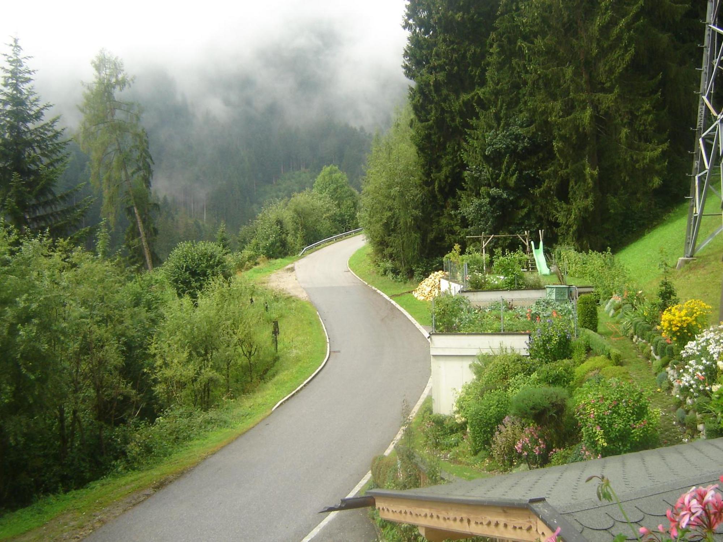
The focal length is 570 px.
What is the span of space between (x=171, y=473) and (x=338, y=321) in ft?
44.3

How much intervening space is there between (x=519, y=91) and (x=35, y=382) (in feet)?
81.7

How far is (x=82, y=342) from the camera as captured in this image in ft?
49.8

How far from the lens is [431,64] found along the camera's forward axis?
3206 centimetres

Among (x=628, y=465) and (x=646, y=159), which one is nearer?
(x=628, y=465)

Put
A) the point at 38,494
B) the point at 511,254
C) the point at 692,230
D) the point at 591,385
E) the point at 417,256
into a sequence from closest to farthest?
the point at 591,385
the point at 38,494
the point at 692,230
the point at 511,254
the point at 417,256

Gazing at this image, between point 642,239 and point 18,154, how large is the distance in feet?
94.1

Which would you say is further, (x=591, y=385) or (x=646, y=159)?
(x=646, y=159)

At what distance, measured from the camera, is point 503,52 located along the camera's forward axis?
29.4 metres

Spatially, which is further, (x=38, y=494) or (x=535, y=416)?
(x=38, y=494)

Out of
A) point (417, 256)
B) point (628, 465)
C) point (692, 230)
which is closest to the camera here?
point (628, 465)

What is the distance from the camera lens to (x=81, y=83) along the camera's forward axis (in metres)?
33.4

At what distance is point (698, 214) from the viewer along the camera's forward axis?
1642 centimetres

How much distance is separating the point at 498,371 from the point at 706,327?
4.24 metres

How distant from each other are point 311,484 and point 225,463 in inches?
109

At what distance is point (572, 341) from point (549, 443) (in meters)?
3.95

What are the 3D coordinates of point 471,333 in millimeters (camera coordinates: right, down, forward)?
(2757, 1557, 14336)

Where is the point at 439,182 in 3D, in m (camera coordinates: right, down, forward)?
(4.36, -4.93, 32.00)

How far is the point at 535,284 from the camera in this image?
19.3 m

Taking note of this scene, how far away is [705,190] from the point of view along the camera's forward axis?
16.2 meters

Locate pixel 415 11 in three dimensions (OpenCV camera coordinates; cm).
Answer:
(309, -1471, 3256)

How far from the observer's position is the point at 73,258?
61.3 feet

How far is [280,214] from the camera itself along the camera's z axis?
47688mm
